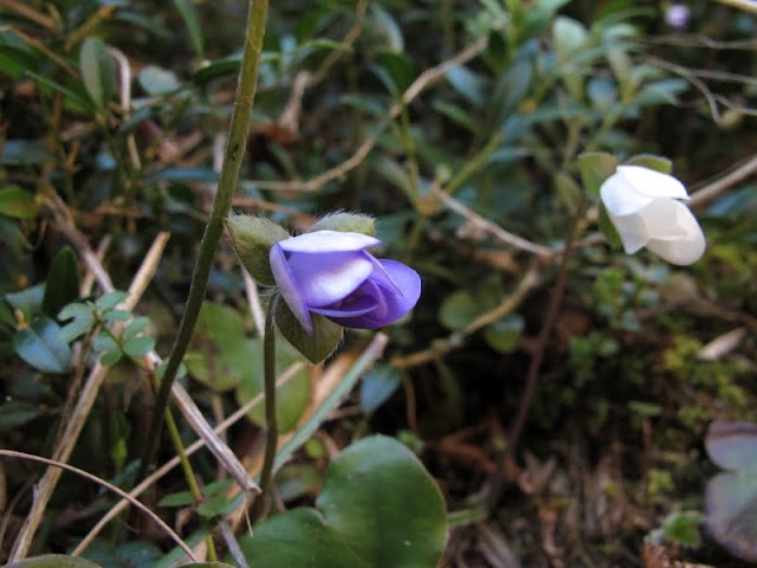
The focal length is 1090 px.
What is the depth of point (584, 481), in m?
0.209
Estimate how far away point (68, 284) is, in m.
0.170
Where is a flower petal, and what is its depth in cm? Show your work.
Pixel: (328, 241)
Endpoints: (279, 244), (380, 241)
Size in the image = √((380 − 279)² + (244 − 241)²) = 101 px
Real size ≈ 1.2 cm
Distance from the camera = focal length × real size ÷ size in the image = 1090 × 1.2 ÷ 101 = 13.0 cm
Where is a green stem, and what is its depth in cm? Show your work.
Pixel: (269, 418)
Endpoints: (264, 515), (273, 302)
Size in the image = √((273 − 264)² + (515 − 302)²) = 213 px
Real size ≈ 3.1 cm
Distance from the camera = focal length × real size ÷ size in the image = 1090 × 3.1 ÷ 213 = 15.9 cm
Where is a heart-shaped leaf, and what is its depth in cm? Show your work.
Pixel: (360, 516)
Endpoints: (244, 552), (438, 490)
Size in the image = √((438 − 244)² + (552 − 490)²) = 204 px
Real size ≈ 3.0 cm
Distance from the camera = focal length × real size ÷ size in the image = 1090 × 3.0 ÷ 204 = 16.0 cm
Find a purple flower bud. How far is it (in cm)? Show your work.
Pixel: (342, 281)
Endpoints: (271, 260), (416, 299)
Size in the image = √((416 − 271)² + (299 − 260)²) = 150 px
Real size ≈ 1.8 cm
Distance from the camera = focal length × real size ÷ size in the image = 1090 × 1.8 ÷ 150 = 13.1 cm
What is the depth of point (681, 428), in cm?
21.4
